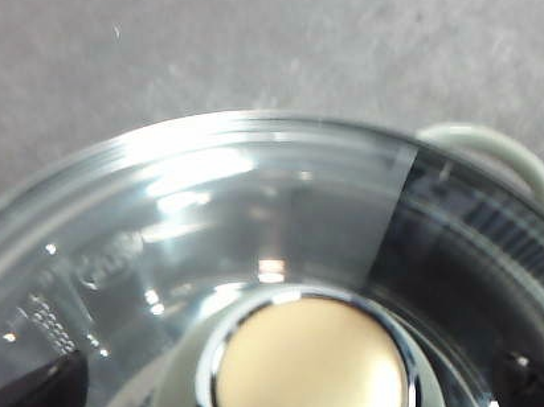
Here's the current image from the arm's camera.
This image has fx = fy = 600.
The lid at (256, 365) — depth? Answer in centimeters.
About 12.6 centimeters from the camera.
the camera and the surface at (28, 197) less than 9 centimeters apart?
no
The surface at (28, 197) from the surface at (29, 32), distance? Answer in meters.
~0.281 meters
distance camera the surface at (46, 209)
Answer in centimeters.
20.2 centimeters from the camera.
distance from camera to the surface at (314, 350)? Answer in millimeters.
Close to 128 millimeters.
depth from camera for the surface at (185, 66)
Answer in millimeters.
Roughly 432 millimeters.
